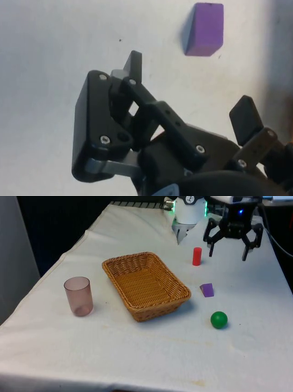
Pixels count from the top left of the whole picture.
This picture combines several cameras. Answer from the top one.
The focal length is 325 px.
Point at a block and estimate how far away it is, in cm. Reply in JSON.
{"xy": [204, 28], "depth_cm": 33.3}
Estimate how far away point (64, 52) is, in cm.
35.7
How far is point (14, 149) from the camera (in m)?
0.448
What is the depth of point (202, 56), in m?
0.370
